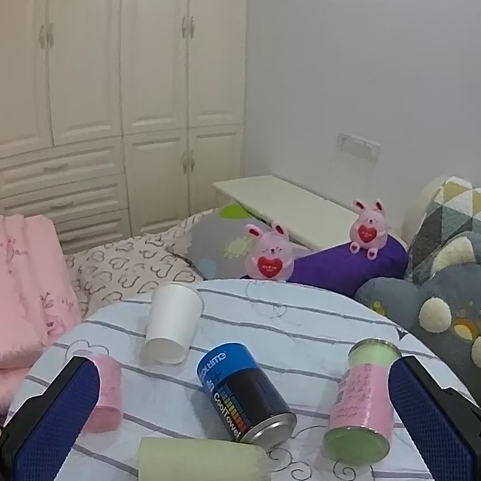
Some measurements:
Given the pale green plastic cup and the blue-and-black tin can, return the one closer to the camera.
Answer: The pale green plastic cup
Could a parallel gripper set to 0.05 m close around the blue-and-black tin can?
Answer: No
